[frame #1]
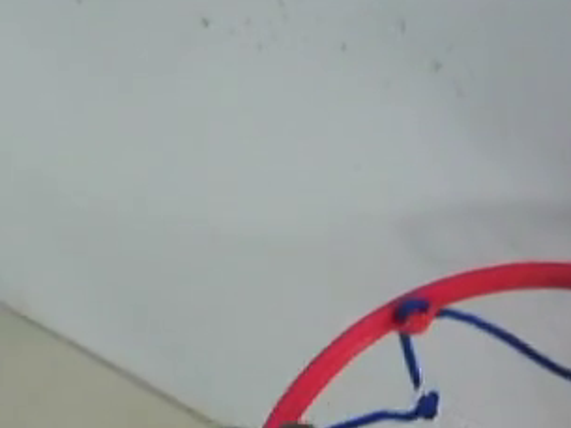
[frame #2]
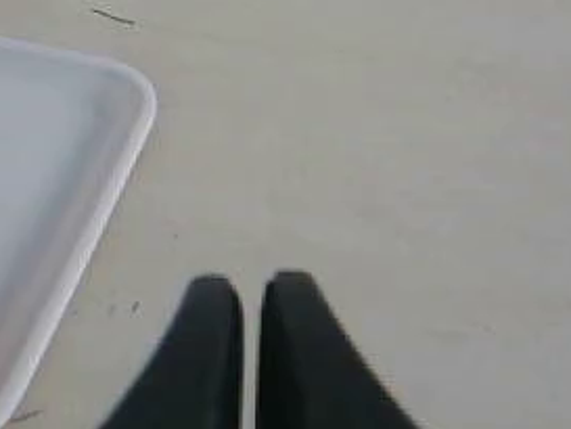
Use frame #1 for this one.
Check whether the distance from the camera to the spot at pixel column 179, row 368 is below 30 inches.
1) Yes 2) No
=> 1
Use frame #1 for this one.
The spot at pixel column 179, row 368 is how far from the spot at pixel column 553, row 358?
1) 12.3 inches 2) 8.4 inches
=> 1
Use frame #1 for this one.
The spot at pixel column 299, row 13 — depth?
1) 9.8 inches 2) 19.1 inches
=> 1
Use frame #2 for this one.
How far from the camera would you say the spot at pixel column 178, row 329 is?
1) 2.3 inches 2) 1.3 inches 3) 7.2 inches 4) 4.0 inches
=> 4
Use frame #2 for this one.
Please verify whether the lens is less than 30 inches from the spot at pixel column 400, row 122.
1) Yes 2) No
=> 1
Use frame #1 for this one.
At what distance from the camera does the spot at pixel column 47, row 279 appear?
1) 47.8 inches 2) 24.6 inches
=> 2
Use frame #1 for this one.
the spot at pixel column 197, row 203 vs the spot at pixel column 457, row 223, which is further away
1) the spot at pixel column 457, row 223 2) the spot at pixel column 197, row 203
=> 2
